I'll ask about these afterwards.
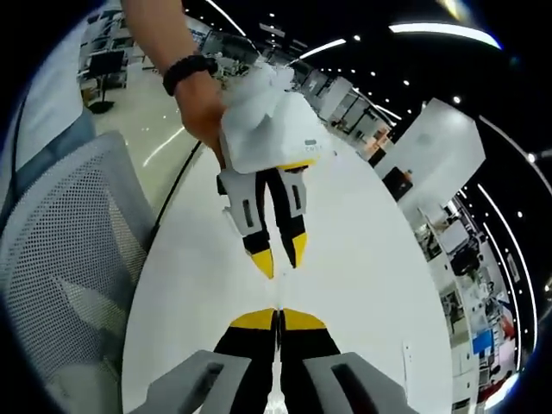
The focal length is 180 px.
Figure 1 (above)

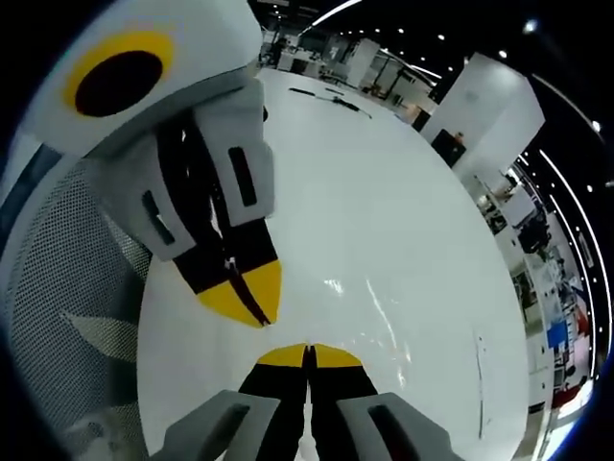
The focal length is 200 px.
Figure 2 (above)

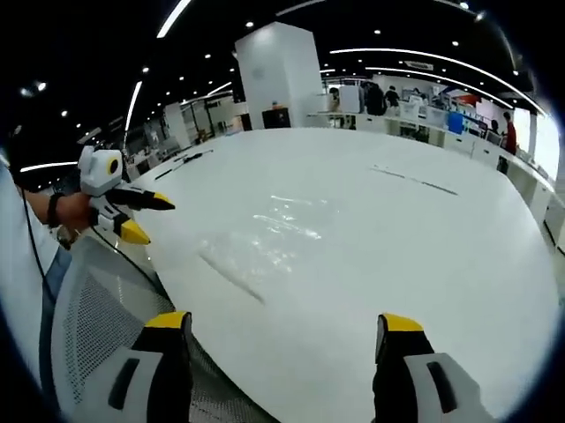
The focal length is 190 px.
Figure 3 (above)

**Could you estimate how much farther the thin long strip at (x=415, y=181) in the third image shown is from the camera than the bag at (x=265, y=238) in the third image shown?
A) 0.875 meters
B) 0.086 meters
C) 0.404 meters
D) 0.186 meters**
B

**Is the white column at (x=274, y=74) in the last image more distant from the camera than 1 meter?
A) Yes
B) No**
A

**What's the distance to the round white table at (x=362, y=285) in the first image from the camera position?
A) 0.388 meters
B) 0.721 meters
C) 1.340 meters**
A

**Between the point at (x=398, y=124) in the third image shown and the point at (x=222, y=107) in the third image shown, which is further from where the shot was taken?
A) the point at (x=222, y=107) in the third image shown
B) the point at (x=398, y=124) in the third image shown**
A

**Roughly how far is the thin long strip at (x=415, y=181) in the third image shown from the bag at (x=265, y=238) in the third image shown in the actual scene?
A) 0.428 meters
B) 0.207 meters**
A

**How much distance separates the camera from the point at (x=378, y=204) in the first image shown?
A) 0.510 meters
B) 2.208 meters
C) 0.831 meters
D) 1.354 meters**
C

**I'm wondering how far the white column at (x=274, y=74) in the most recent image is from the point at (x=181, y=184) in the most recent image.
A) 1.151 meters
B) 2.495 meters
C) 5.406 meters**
B

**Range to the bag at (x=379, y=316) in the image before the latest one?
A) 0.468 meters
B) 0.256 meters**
B

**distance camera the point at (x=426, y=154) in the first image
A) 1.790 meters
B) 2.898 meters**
A

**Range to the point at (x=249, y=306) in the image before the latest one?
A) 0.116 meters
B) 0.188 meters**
A

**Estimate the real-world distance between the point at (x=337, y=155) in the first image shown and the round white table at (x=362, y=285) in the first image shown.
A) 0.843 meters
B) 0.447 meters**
A

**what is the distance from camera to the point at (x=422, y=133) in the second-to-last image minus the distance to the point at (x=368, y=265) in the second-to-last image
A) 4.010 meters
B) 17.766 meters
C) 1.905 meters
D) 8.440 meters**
C

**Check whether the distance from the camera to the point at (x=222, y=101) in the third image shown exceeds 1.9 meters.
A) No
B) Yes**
B

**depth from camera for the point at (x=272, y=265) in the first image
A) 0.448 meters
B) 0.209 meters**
B

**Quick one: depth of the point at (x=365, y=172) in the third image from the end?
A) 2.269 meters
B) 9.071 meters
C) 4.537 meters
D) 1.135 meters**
D

